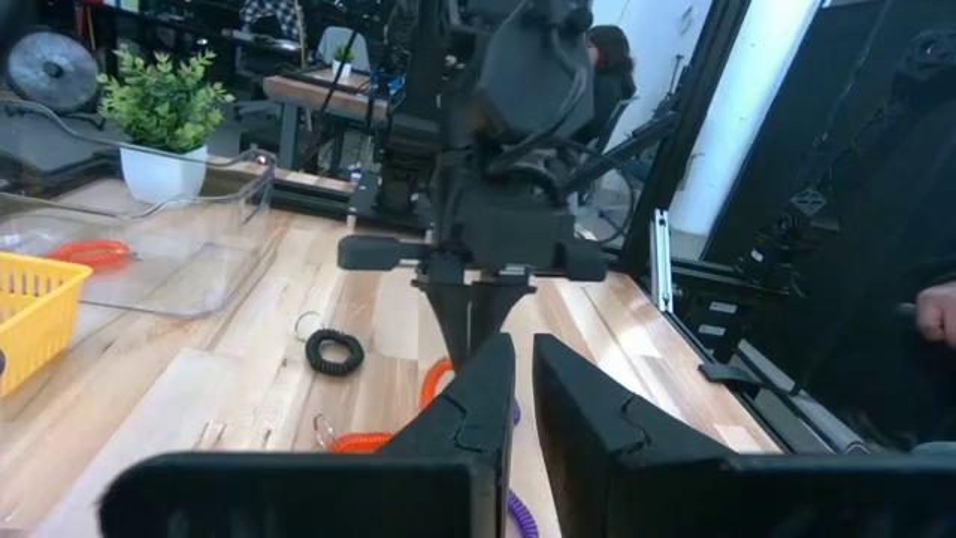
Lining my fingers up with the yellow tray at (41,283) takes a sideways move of 297 millimetres to the left.
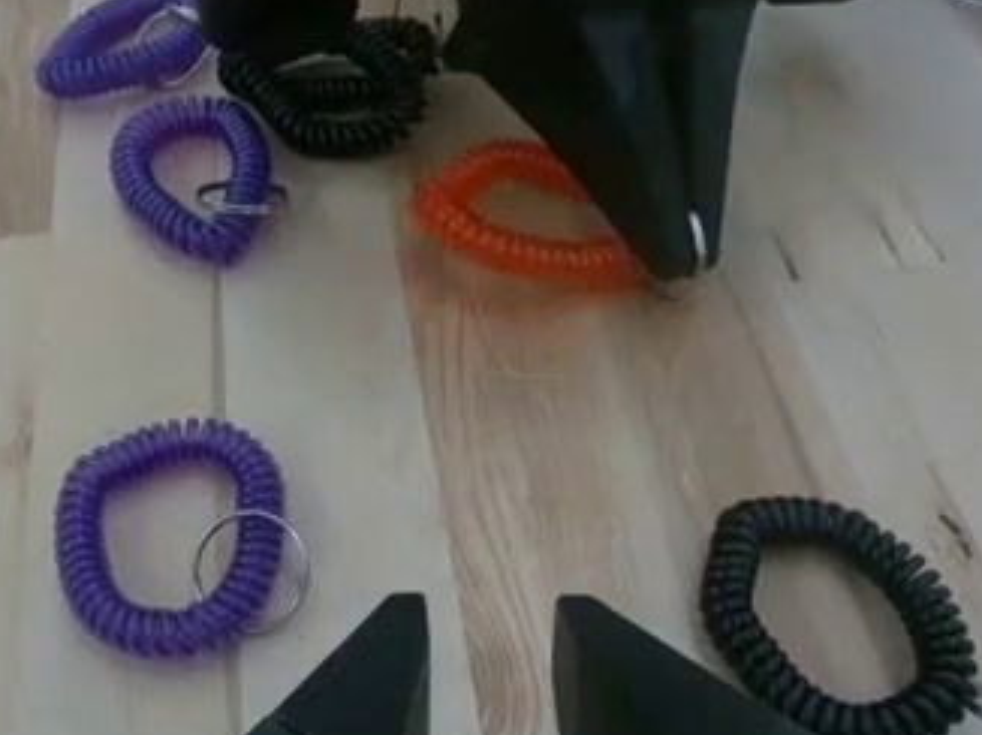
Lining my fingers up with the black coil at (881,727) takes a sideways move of 73 millimetres to the right.
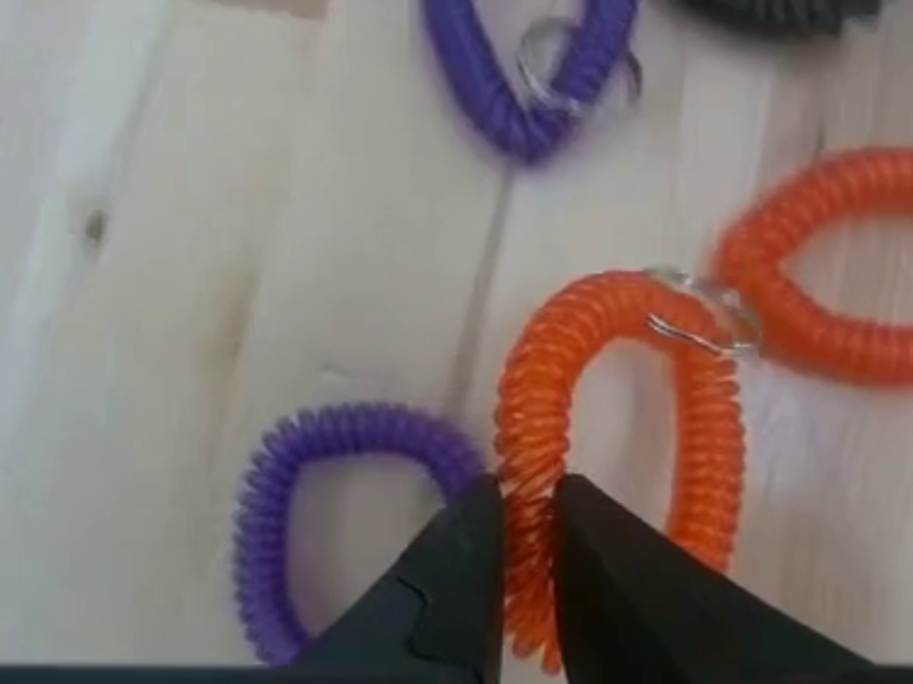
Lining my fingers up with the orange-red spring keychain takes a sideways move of 33 millimetres to the right.
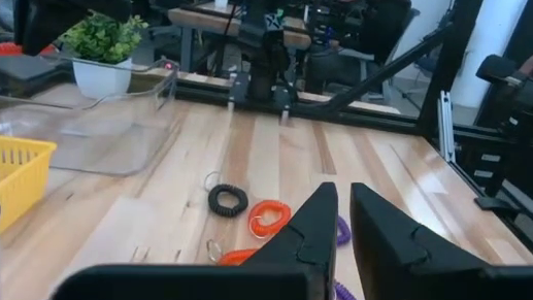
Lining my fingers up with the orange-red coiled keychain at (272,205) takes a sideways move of 60 millimetres to the left.
